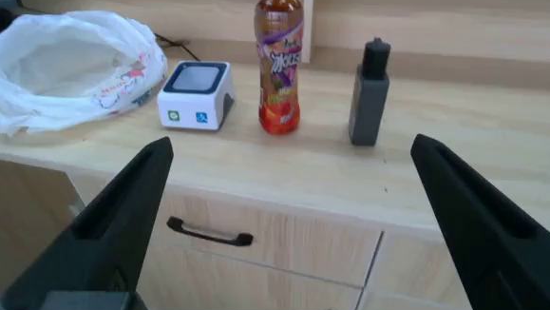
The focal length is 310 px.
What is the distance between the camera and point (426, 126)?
487 mm

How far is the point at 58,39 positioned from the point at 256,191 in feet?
1.825

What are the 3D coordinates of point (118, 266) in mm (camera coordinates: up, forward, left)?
(-27, 75, 39)

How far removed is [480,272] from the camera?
8.2cm

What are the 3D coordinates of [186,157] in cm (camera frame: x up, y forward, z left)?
(-0.4, 45.4, 13.0)

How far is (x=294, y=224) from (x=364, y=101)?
0.595ft

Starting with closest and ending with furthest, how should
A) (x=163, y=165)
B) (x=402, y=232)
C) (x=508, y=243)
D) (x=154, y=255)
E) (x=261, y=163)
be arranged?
(x=508, y=243)
(x=163, y=165)
(x=402, y=232)
(x=261, y=163)
(x=154, y=255)

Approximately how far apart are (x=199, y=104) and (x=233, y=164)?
110mm

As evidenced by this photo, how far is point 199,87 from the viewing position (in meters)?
0.486

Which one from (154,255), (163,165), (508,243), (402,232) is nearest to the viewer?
(508,243)

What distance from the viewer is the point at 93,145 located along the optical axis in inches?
19.00

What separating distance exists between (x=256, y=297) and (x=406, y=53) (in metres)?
0.595

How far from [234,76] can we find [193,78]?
0.151 metres

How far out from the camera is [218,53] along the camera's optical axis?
2.432ft

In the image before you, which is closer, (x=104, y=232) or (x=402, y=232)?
(x=104, y=232)

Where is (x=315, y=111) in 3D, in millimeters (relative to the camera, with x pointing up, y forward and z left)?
(73, 528, -69)

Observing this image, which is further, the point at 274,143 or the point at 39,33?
the point at 39,33

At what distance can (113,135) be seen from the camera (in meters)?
0.500

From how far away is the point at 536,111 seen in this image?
0.517m

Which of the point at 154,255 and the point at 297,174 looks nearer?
the point at 297,174

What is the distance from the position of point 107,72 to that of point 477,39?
31.46 inches

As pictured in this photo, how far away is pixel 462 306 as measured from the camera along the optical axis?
0.444 meters

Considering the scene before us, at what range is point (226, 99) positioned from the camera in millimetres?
512
